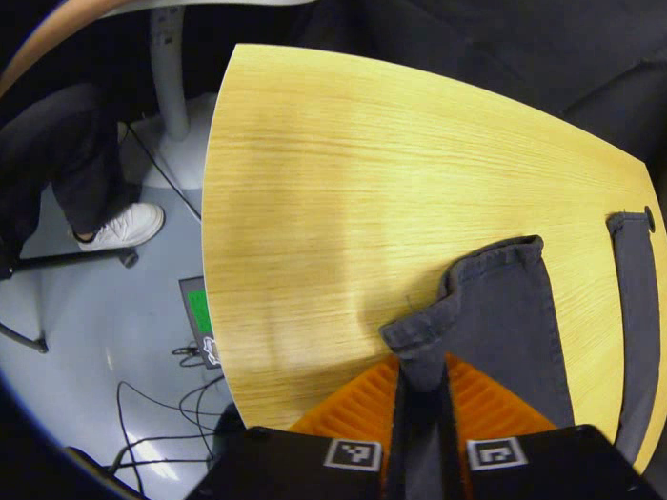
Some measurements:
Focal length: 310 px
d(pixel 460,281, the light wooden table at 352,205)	0.077 meters.
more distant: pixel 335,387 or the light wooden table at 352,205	The light wooden table at 352,205.
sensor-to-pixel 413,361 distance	0.134 meters.
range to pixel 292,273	0.143 meters.
